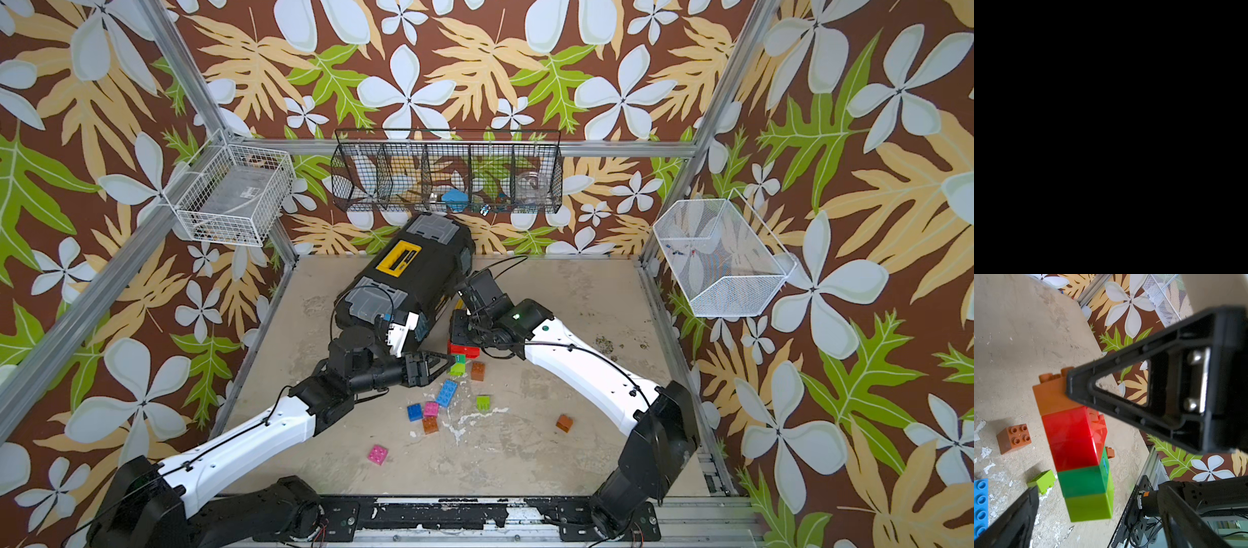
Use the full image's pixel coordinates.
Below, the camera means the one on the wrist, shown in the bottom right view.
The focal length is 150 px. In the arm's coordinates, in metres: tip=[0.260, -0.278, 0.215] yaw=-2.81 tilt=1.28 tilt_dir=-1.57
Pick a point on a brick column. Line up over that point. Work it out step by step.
Brick column: pixel (1075, 444)
Going straight down, the gripper lands at: (1080, 499)
Gap right in the picture ≈ -0.021 m
Gap up in the picture ≈ 0.025 m
Picture right, in the arm's axes = (cos(yaw), sin(yaw)) = (cos(-2.81), sin(-2.81)) = (-0.946, -0.326)
Picture up, in the arm's axes = (-sin(yaw), cos(yaw)) = (0.326, -0.946)
Move = gap right × picture right + gap up × picture up = -0.021 × (-0.946, -0.326) + 0.025 × (0.326, -0.946) = (0.028, -0.017) m
Goal = tip + move = (0.260, -0.278) + (0.028, -0.017) = (0.288, -0.295) m
Distance to move = √(0.028² + (-0.017)²) = 0.033 m
Lined up before moving (within 0.02 m)? 0.033 ≥ 0.02, so no
